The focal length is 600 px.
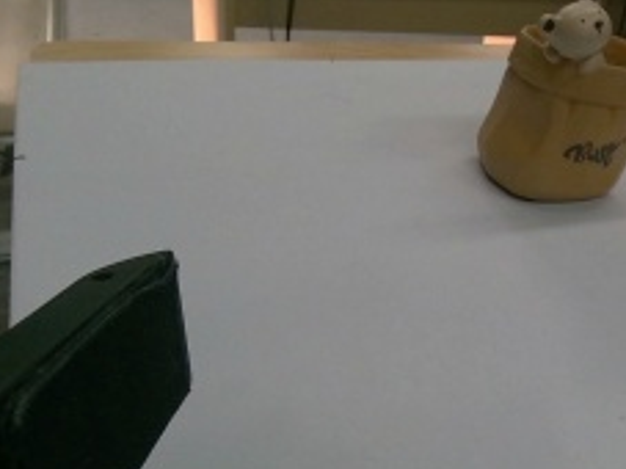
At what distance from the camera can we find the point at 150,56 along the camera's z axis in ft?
1.613

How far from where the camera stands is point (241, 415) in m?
0.191

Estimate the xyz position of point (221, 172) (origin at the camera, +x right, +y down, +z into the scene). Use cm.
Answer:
(-4.4, -3.1, 31.3)

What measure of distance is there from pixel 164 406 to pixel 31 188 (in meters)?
0.232

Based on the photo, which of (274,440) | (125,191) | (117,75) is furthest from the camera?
(117,75)

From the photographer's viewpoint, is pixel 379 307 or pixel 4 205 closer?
pixel 379 307

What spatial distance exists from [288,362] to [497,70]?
14.44 inches

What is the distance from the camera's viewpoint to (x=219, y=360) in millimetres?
210

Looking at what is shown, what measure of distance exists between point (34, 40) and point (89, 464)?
100.85 inches

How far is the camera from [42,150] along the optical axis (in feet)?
1.051

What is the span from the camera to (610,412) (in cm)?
19.6

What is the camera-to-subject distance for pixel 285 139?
349 mm

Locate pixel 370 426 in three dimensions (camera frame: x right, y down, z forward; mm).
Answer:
(19, 61, 189)

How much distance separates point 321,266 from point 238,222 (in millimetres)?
47

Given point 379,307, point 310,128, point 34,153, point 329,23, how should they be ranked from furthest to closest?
point 329,23, point 310,128, point 34,153, point 379,307

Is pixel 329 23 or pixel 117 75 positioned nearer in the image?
pixel 117 75

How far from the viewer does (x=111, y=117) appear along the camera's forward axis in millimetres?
356

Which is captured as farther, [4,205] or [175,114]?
[4,205]

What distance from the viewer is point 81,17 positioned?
2601mm

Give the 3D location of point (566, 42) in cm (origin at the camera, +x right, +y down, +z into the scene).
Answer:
(11.6, -8.8, 26.3)

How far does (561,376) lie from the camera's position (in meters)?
0.209

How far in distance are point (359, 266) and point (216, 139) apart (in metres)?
0.129

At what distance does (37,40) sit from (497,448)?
2506mm
